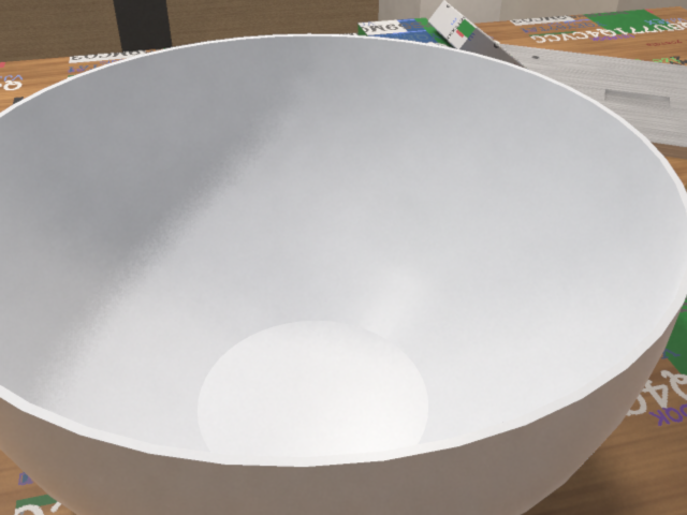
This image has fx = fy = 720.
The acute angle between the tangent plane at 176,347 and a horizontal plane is 33 deg.
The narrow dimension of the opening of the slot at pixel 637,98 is 2.2 cm.
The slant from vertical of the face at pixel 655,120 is 90 deg.
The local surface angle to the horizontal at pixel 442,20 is 53 deg.
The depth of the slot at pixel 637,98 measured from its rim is 0.3 cm.
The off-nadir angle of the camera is 53 deg.
